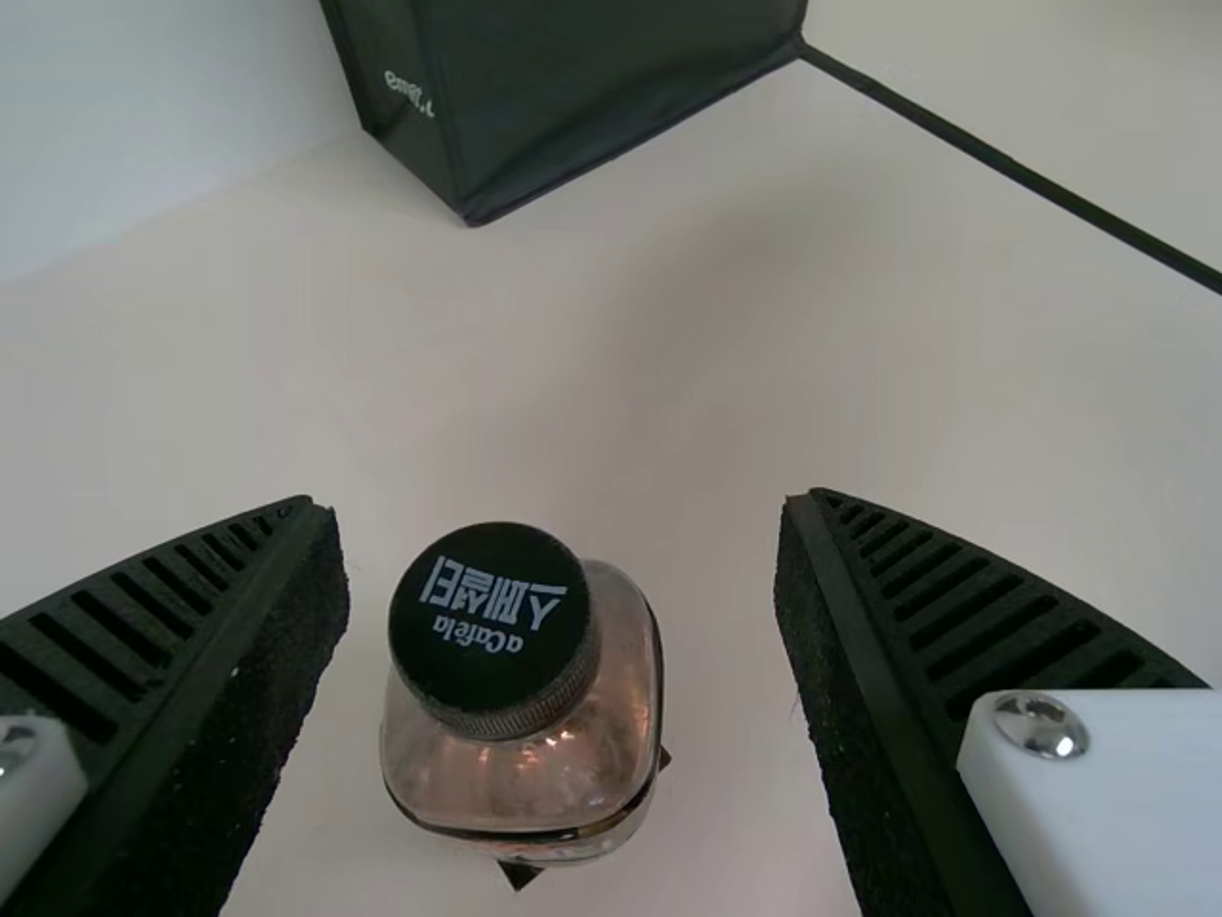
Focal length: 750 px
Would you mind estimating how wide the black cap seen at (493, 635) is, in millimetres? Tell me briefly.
roughly 38mm
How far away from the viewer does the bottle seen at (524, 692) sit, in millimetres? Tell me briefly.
132mm.
